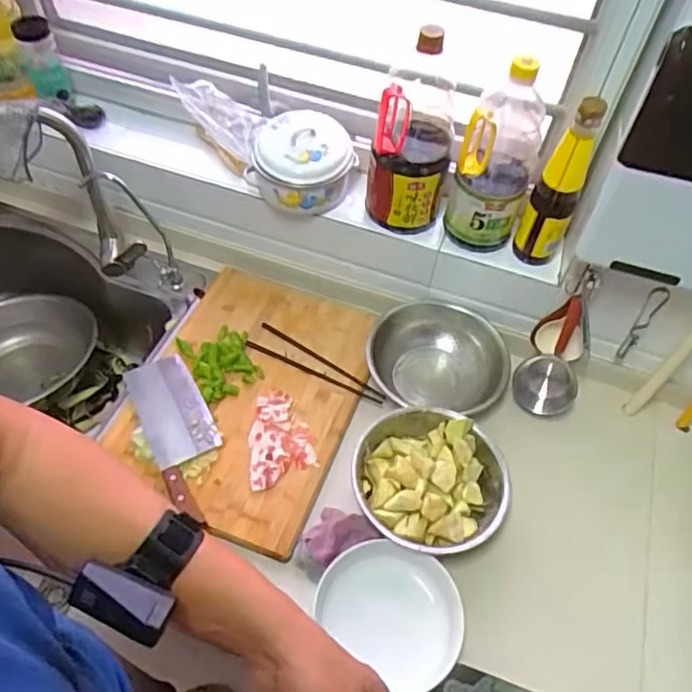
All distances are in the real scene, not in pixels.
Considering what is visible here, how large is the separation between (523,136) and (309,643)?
27.26 inches

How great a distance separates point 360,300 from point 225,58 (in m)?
0.52

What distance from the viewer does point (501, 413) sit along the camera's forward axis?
106.8 cm

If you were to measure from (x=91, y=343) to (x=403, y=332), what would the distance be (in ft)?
2.26

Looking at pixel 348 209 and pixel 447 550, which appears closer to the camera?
pixel 447 550

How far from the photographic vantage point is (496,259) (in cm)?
95.7

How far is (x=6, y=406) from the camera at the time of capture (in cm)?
44.3

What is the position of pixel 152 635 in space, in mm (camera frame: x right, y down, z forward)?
(-132, 198, 412)

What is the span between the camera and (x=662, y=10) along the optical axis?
2.364 ft

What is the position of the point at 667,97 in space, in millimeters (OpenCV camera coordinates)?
(331, -255, 616)

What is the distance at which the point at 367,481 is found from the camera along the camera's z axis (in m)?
0.86

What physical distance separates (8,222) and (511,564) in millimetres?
1196

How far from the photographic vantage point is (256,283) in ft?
3.59

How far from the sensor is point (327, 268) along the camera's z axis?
1.07 meters

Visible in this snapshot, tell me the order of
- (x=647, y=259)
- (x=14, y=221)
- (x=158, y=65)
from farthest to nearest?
(x=14, y=221)
(x=158, y=65)
(x=647, y=259)

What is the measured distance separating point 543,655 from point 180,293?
2.959 feet

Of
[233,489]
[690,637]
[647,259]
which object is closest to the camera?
[647,259]

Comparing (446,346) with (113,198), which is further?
(113,198)

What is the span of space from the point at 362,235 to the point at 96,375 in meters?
0.63

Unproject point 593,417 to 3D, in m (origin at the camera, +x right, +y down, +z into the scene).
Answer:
(0.429, 0.124, 1.041)

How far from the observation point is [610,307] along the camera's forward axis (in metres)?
0.88

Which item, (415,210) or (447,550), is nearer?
(447,550)

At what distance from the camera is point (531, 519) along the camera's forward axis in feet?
3.56
